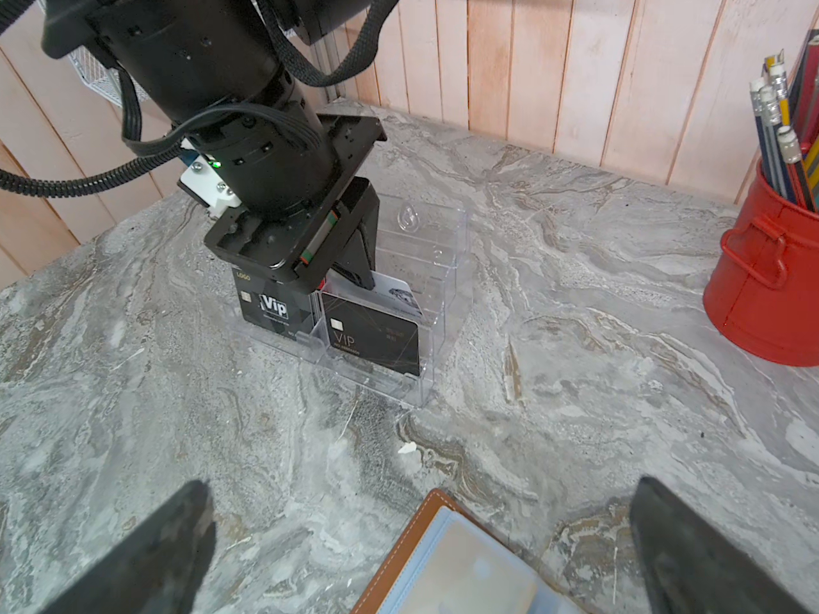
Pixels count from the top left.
| the top sleeve at <472, 593> sideways correction | right by 31 millimetres |
| L/R of the whitish card at <397, 289> w.r.t. gripper | left |
| side offset from the jaws to the black Vip cards at <370, 339> | left by 35 millimetres |
| vertical end effector jog to the top sleeve at <472, 593> in wrist frame | down by 165 millimetres |
